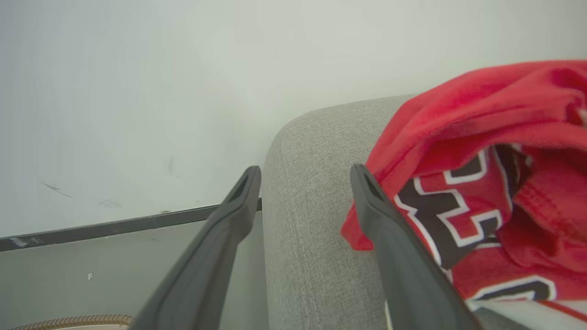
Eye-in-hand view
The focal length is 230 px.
1. Work out how much farther the point at 152,55 lies from the camera than the point at 533,264 does. Report lengths in centimeters.
around 24.8 centimeters
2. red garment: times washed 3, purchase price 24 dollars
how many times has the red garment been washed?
the red garment has been washed 3 times.
3. Which one is less deep in the scene, the point at 235,211 or the point at 340,291?
the point at 235,211
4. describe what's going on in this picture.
a gripper's two dark fingers reach up from the bottom of the view towards a rounded grey piece of upholstered furniture. a crumpled red garment with black and white markings is draped over it on the right. behind is a pale wall with a dark strip running along it, and a bit of a tan braided-looking rim shows at the bottom left.
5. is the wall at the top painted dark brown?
no, the upper part of the wall is a pale, whitish colour.
6. What's the range from the camera to the point at 126,228, in centimeters?
around 56.3 centimeters
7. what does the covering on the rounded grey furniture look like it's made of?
woven fabric
